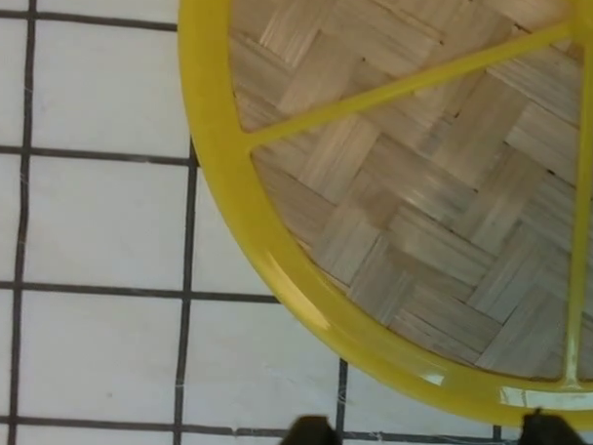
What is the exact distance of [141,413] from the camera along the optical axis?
265 mm

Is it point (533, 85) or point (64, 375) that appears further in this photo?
point (64, 375)

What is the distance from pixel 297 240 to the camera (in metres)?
0.247

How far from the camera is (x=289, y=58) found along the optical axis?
0.246 meters

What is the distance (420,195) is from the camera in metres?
0.235

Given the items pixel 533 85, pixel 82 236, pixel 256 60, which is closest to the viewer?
pixel 533 85

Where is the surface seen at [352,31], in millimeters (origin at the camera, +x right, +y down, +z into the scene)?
(15, -51, 240)

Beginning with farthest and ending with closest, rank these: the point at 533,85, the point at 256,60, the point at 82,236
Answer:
the point at 82,236, the point at 256,60, the point at 533,85

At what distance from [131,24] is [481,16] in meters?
0.105

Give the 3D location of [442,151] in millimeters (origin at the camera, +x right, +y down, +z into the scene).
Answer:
(39, -19, 233)

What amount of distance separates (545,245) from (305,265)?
2.61 inches

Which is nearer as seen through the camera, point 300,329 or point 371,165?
point 371,165

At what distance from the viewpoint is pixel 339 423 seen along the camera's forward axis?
262 mm

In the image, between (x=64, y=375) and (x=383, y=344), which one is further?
(x=64, y=375)

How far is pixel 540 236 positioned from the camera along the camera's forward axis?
0.231 metres

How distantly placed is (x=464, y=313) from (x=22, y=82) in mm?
145

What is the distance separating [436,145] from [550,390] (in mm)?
76

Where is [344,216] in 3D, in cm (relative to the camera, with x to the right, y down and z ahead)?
(1.3, -0.2, 24.2)

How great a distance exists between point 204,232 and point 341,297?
4.9 centimetres

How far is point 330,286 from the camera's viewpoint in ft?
0.804

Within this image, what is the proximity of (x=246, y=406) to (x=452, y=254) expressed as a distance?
0.257ft

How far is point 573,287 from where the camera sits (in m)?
0.232

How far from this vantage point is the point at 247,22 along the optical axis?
0.250 m
